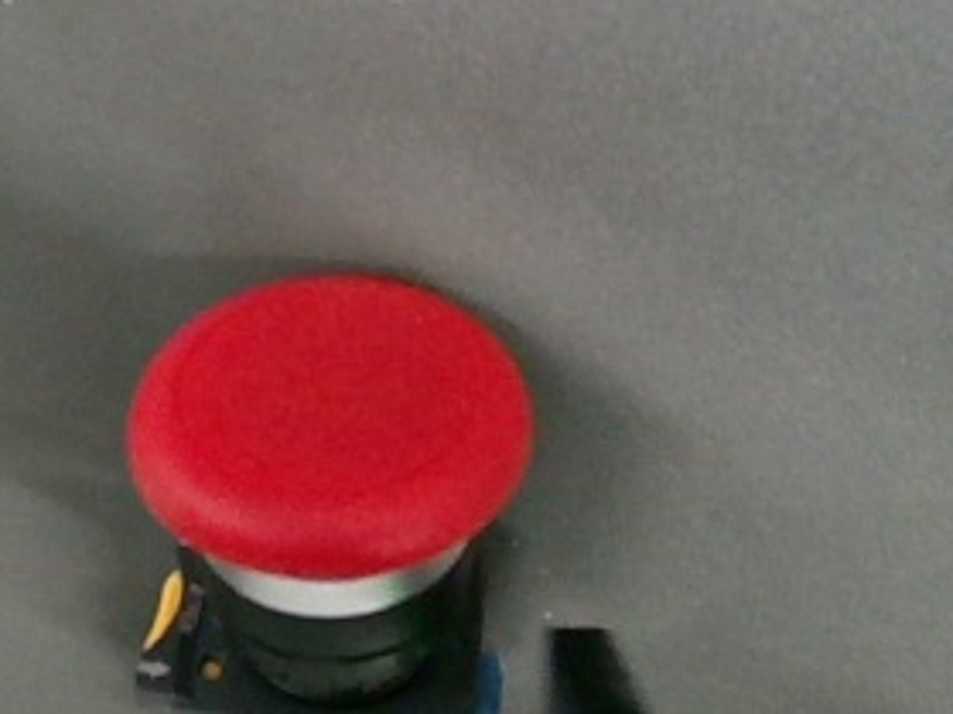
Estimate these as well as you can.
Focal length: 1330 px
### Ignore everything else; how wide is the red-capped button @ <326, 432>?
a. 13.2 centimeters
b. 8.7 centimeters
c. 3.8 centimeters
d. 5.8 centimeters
c

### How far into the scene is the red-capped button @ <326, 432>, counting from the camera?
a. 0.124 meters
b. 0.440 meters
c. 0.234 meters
a

